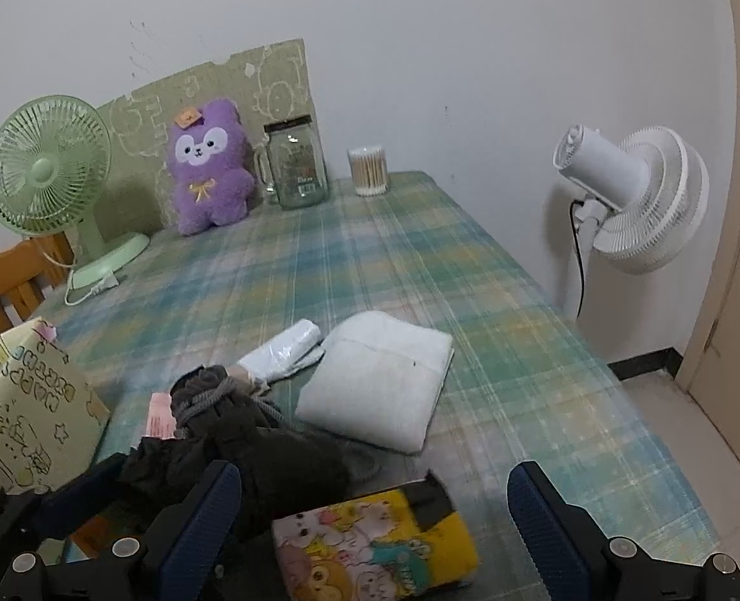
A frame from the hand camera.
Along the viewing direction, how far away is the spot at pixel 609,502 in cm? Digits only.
14.4
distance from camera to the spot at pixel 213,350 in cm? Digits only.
30.1
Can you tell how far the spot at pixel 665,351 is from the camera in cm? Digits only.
105.4
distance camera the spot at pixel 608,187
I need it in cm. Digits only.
54.8
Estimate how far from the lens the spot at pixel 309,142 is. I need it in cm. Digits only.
55.6
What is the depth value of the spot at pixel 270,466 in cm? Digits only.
15.4
